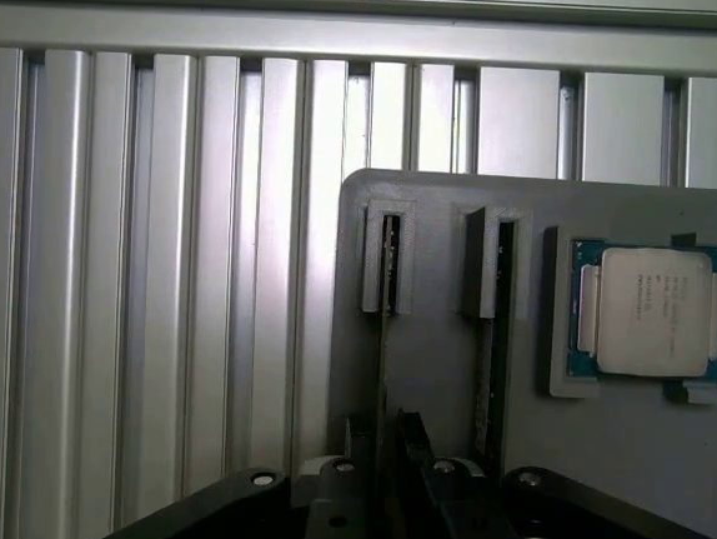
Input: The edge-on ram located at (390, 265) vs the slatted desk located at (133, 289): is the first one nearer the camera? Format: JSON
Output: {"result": true}
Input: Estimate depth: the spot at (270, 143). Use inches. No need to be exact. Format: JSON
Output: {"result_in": 7}
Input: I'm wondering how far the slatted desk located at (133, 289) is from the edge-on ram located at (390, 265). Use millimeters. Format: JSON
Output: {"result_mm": 98}
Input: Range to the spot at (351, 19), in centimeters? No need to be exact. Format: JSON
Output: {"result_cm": 19}
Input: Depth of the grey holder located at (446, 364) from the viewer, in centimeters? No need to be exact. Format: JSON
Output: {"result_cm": 17}
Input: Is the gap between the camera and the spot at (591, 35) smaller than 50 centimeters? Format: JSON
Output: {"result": true}
